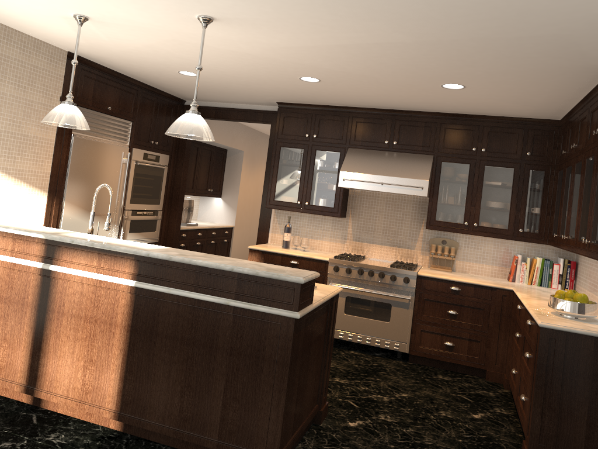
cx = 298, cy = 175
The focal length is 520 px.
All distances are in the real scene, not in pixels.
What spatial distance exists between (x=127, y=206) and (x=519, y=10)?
4.60 metres

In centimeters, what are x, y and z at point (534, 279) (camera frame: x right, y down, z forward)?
(239, 105, 523)

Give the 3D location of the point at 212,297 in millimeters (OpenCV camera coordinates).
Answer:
(-481, 677, 2862)

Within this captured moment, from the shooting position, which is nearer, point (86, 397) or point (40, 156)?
point (86, 397)

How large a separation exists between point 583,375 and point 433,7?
2423mm

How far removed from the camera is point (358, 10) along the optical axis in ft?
9.50

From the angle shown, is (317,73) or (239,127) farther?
(239,127)

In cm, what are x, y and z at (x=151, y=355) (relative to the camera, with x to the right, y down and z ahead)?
(-85, 104, 297)

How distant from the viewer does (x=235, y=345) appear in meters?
2.83

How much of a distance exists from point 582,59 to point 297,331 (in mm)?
2444

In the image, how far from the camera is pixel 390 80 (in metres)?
4.39

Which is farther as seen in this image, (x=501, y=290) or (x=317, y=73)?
(x=501, y=290)

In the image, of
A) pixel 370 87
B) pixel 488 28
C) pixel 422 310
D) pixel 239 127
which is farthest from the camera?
pixel 239 127

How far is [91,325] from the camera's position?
10.2 ft

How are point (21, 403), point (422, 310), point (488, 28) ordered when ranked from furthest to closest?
1. point (422, 310)
2. point (21, 403)
3. point (488, 28)

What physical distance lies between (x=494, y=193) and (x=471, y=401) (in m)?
2.06

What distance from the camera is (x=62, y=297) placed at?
3.19 m

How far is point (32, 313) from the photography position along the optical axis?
3243mm

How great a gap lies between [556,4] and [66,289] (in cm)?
316

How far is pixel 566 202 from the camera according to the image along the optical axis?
452 cm

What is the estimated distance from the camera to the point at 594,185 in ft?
11.9

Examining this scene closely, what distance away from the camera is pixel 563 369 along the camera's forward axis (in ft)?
10.6

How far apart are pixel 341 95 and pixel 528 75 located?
1952 mm
